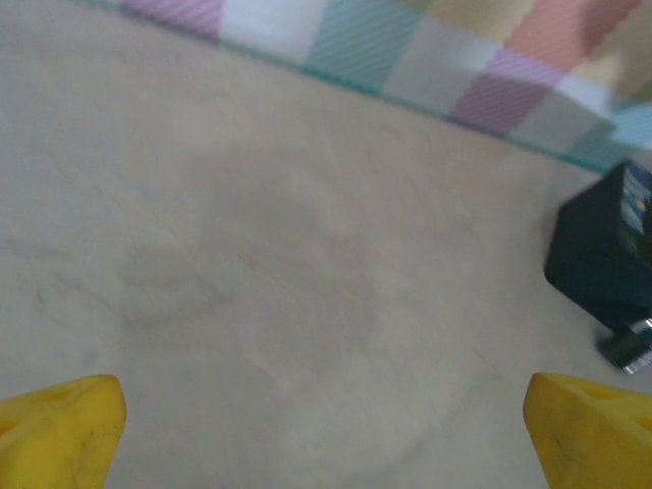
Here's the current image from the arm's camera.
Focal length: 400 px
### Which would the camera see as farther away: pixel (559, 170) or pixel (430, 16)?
Farther: pixel (559, 170)

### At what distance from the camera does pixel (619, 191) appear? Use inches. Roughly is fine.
14 inches, roughly.

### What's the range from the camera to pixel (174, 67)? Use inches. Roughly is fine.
It's about 13 inches away.

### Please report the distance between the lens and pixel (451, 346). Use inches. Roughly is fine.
It's 12 inches away.

